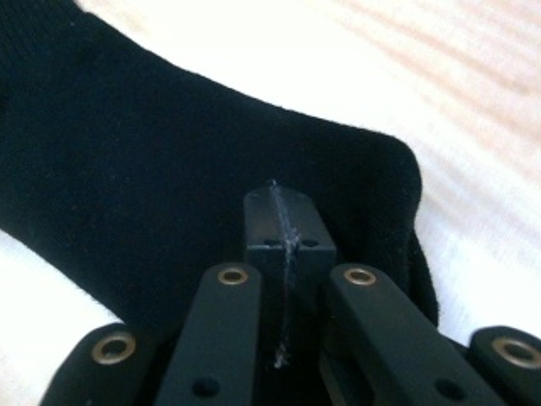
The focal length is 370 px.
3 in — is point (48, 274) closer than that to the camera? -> No
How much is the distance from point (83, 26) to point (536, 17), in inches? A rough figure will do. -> Approximately 7 in
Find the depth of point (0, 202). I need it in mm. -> Approximately 99 mm
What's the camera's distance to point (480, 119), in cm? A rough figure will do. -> Approximately 13 cm
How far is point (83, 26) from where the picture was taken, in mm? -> Approximately 142 mm
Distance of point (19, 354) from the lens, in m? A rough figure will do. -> Approximately 0.10 m
